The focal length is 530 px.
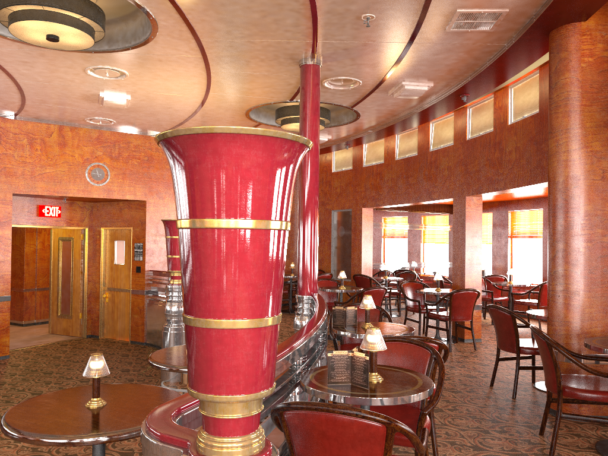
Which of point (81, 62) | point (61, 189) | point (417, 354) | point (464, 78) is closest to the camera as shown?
point (417, 354)

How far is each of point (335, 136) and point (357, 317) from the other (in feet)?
15.9

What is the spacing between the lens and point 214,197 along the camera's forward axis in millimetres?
1174

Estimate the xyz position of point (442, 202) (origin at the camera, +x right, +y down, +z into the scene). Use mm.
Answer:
(2927, -687, 11117)

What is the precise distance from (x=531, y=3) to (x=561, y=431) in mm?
3214

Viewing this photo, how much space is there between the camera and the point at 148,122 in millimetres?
8139

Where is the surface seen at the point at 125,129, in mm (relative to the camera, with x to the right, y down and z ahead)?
(-2943, -1751, 8685)

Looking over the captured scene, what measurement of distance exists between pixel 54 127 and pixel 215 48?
172 inches

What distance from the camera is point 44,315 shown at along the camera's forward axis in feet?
36.0

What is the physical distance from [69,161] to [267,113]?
10.5ft

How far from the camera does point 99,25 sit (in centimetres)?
429

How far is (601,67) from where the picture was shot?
13.6 feet

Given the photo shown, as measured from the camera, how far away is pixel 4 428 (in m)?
2.30

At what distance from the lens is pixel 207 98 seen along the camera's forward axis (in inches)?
267

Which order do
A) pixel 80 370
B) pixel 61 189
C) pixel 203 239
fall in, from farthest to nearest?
1. pixel 61 189
2. pixel 80 370
3. pixel 203 239

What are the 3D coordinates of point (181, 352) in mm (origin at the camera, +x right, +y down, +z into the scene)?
(-893, 857, 3853)

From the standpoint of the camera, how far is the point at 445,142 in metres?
7.98

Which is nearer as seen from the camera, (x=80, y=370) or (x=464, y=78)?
(x=464, y=78)

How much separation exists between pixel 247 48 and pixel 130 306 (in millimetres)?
5626

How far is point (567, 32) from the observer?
4.22m

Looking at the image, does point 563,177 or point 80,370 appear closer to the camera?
point 563,177

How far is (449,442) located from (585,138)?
8.43 ft
